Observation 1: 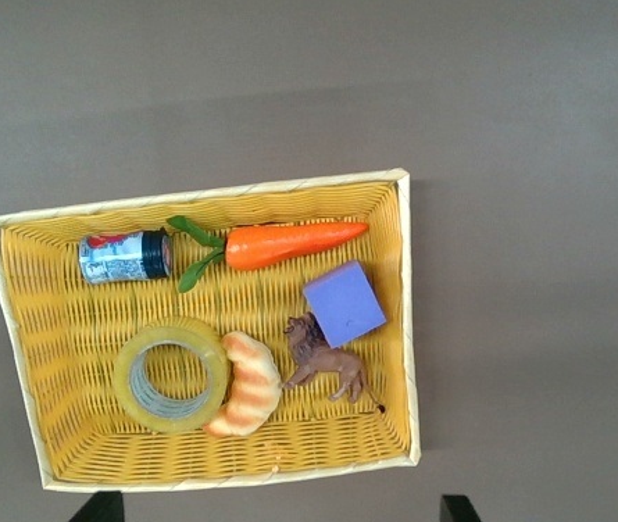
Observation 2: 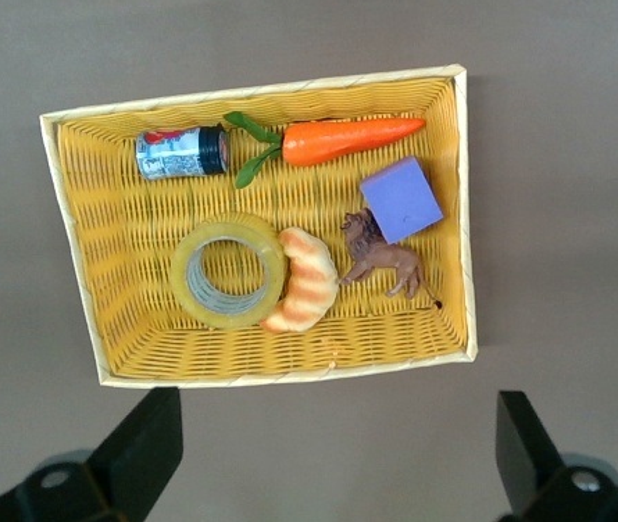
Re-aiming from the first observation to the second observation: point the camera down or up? Down.
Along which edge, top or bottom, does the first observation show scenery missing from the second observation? Top.
